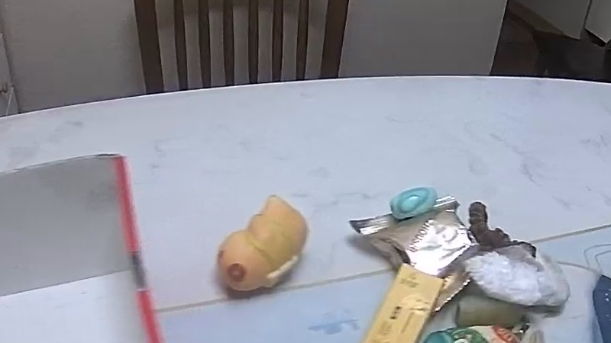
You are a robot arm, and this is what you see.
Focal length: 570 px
Would it be wrong to deny that the silver foil packet located at (x=426, y=241) is to the right of the yellow duck-like toy, from the camera's perspective?
Answer:
yes
Suppose the white wad was accidentally set down in the silver foil packet located at (x=426, y=241)'s spot. To return it, should it go left or right in this view?
Answer:
right
Drag the white wad horizontally toward the nearest side edge of the frame. Which of its sides is at the front, right or left?
Answer:
right
